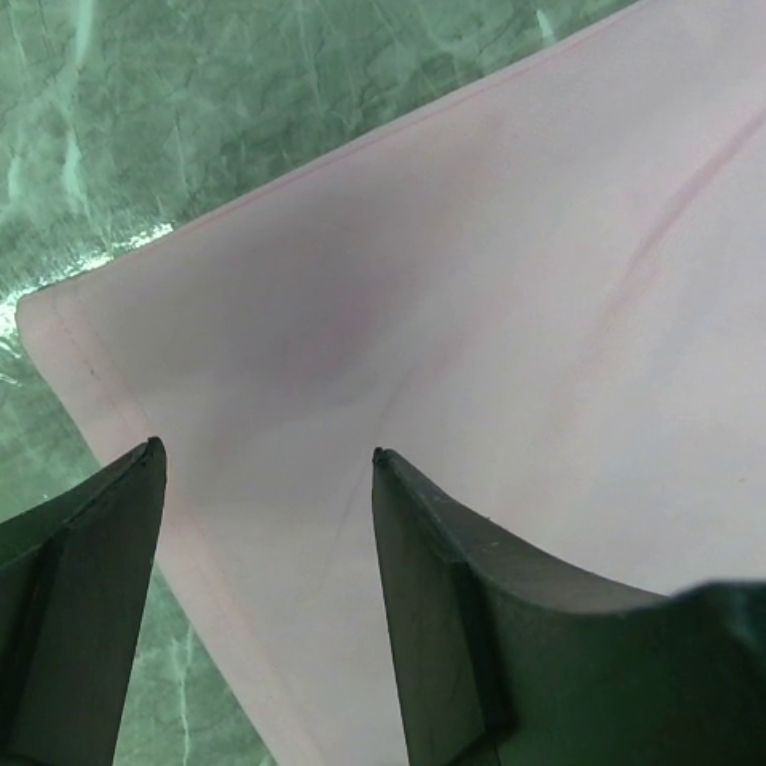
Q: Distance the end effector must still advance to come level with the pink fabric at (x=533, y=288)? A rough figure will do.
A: 7 cm
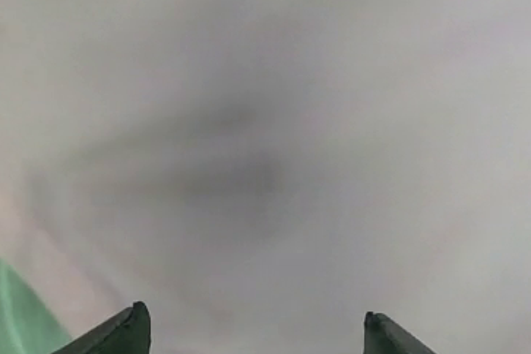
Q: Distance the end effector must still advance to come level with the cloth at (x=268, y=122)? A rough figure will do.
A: 9 cm
